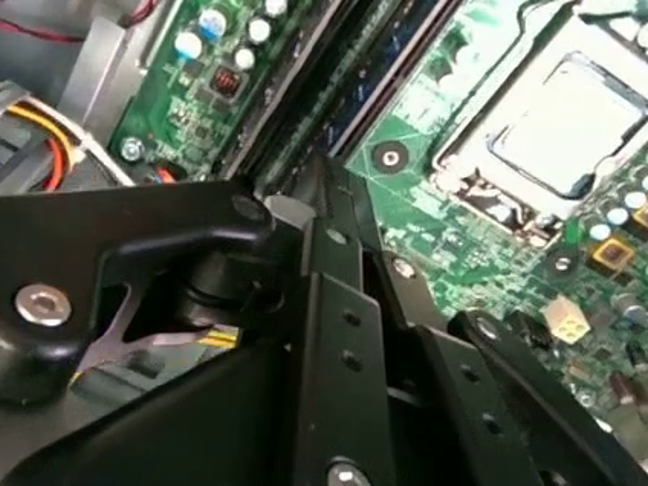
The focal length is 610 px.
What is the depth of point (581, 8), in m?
0.168
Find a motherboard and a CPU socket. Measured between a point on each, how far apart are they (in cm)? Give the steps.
Motherboard: at (567, 161), depth ≈ 18.9 cm
CPU socket: at (567, 107), depth ≈ 18.0 cm
Offset across the image ≈ 1.5 cm
Depth offset = 18.9 - 18.0 = 0.9 cm
Straight-line distance = √(offset across the image² + depth offset²) = √(1.5² + 0.9²) = 1.7 cm
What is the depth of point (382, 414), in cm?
7.8
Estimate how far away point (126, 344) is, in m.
0.104
